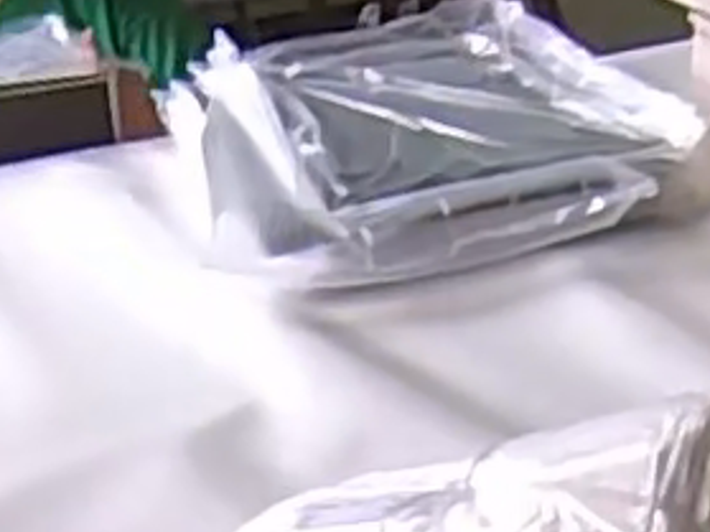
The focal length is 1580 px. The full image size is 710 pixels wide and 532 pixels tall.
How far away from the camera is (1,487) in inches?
34.25

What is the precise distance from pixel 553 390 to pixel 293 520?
0.823ft

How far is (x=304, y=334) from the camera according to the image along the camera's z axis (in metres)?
0.99

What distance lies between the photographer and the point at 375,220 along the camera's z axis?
1.00 metres

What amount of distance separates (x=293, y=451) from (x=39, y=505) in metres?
0.14

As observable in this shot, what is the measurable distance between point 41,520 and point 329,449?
6.26 inches

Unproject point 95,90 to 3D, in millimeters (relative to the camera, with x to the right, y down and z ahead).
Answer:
(-216, -146, 1312)

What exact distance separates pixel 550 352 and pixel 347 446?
14.7 centimetres

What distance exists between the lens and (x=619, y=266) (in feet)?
3.35

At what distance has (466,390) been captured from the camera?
35.76 inches

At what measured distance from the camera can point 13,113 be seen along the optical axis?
1312 mm

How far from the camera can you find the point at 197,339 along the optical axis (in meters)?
1.00

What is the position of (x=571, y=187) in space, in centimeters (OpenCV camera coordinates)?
(13.7, -5.0, 100.2)

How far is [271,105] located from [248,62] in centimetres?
10.5

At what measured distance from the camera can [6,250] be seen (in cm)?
115.6

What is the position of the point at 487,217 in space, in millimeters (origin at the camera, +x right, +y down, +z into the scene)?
(83, -30, 993)

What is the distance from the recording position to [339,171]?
41.80 inches

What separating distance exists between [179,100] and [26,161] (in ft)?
0.45
